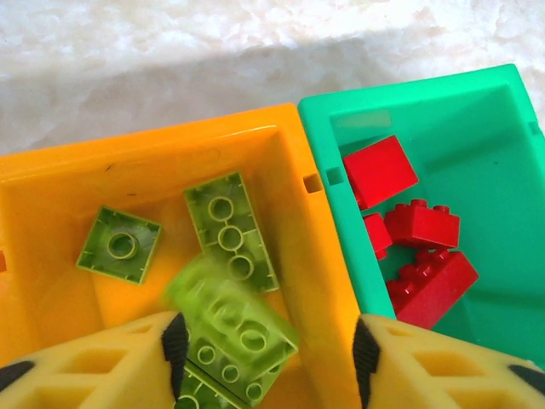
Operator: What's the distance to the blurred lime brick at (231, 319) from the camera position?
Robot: Approximately 0.163 meters
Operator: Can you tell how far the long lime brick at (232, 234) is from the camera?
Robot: Approximately 0.179 meters
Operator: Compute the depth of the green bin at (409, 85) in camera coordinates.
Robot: Approximately 0.151 meters
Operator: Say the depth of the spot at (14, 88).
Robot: Approximately 0.188 meters
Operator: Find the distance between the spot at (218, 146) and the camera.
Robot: Approximately 0.135 meters
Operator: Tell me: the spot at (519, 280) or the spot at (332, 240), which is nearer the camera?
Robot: The spot at (332, 240)
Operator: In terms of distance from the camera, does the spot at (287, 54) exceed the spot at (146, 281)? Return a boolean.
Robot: True
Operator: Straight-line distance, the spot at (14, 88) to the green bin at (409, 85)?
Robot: Approximately 0.211 meters
